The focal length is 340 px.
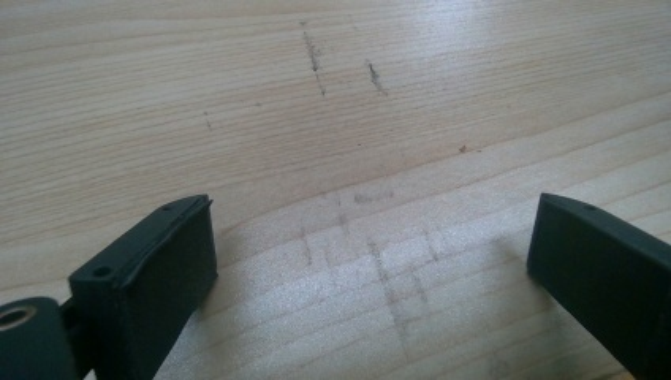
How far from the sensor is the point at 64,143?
0.12 meters

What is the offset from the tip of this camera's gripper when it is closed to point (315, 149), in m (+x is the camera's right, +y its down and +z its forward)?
(-0.017, -0.021, 0.004)

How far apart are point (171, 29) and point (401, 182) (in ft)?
0.39

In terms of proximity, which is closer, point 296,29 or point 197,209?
point 197,209

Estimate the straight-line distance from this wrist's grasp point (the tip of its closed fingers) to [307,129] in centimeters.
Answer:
3.6

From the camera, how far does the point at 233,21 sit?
5.78 inches

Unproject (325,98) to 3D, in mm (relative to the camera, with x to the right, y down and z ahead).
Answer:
(-4, -34, 128)

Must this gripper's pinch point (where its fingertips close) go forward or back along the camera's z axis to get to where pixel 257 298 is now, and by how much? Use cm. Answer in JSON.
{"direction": "back", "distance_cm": 1.8}

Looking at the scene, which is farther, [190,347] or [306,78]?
[306,78]

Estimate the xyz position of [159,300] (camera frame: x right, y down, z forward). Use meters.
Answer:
(-0.033, 0.021, 0.064)

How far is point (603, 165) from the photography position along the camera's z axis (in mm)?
115

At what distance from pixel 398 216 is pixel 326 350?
0.04 meters

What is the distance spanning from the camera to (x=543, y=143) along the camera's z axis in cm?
11.9

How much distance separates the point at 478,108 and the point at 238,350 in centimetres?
11.2

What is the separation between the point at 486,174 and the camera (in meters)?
0.11

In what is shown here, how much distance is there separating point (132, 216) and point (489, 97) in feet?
0.43

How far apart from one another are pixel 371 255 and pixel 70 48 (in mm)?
148

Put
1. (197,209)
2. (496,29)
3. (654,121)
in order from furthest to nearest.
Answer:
(496,29)
(654,121)
(197,209)

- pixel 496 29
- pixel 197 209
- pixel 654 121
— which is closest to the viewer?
pixel 197 209

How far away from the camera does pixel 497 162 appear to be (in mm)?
116

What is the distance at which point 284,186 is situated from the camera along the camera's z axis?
11.2 centimetres

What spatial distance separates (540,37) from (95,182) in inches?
7.02

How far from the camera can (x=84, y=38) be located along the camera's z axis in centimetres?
14.3

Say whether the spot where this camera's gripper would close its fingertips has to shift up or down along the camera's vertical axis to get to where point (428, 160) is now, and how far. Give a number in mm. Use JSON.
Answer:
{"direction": "up", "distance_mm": 17}

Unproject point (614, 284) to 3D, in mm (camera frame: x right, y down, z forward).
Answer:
(54, 18, 66)

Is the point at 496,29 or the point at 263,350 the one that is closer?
the point at 263,350

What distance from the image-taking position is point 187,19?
0.484 ft
